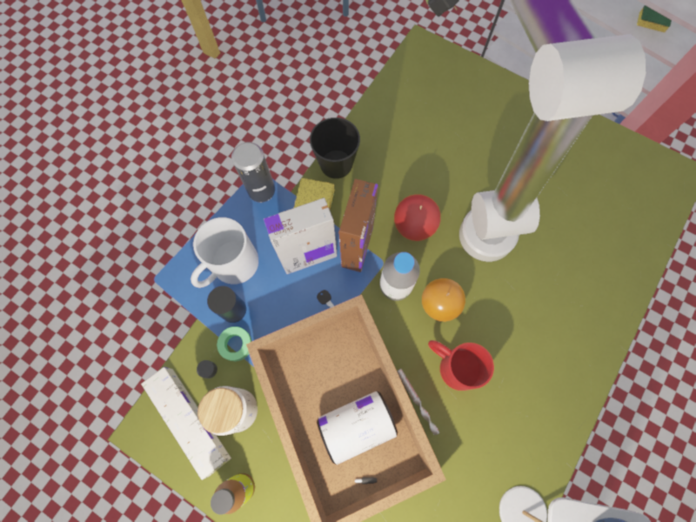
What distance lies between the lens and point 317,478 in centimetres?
74.3

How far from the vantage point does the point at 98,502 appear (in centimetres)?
154.2

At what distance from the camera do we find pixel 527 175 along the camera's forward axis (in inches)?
24.39

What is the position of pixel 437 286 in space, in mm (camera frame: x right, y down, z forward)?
(148, 43, 776)

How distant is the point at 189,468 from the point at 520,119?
2.914 feet

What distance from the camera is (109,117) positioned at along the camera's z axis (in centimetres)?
199.2

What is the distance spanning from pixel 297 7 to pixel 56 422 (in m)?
1.981

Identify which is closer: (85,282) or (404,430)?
(404,430)

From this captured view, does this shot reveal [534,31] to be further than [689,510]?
No

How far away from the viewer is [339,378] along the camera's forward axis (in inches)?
31.09

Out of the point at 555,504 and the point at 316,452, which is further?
the point at 316,452

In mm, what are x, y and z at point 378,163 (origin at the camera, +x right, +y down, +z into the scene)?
(61, -191, 916)

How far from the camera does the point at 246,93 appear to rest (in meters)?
2.024

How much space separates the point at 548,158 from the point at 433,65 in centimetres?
50.2

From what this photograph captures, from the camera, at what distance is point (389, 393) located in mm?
781

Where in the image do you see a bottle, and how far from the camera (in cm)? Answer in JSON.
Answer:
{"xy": [398, 276], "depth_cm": 72.8}

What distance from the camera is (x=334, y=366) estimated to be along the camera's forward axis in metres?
0.795

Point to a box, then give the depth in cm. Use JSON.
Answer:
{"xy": [185, 422], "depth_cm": 73.6}

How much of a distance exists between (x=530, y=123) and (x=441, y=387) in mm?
444
